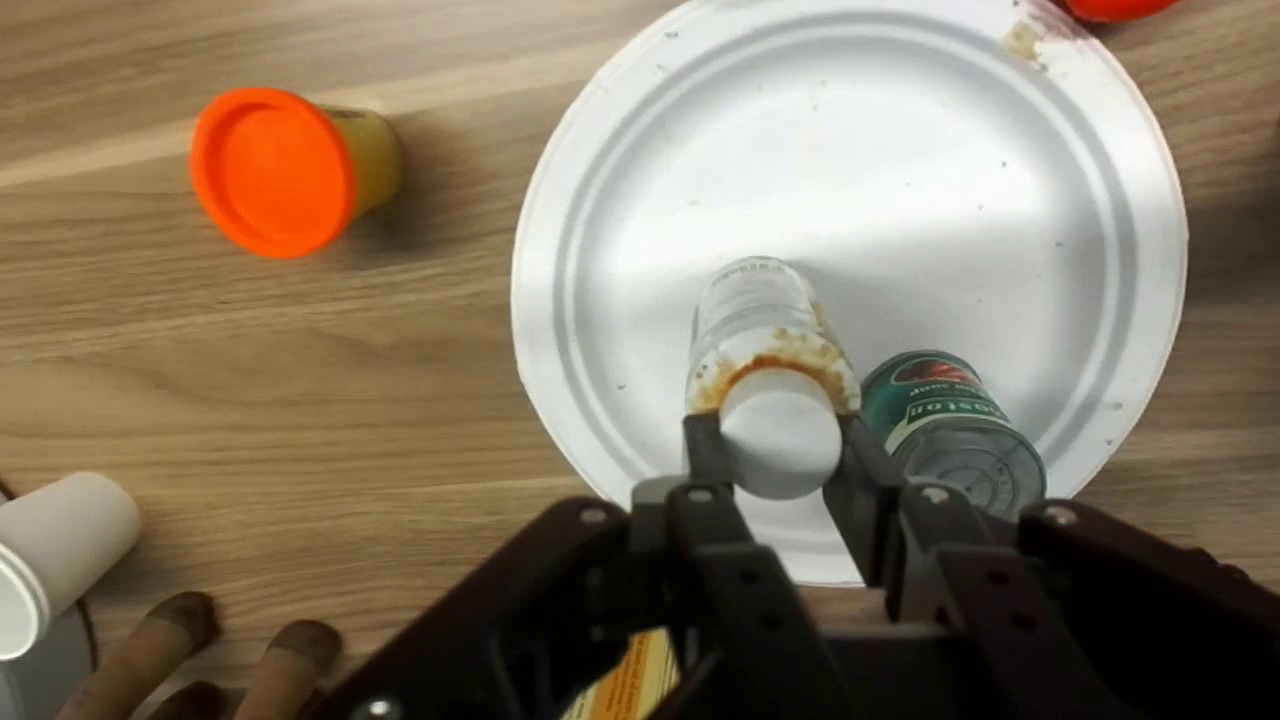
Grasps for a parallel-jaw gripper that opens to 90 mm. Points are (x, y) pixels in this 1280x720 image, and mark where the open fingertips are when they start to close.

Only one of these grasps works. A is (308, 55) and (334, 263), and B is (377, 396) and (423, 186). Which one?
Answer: A

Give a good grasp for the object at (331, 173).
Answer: [[282, 51], [353, 268]]

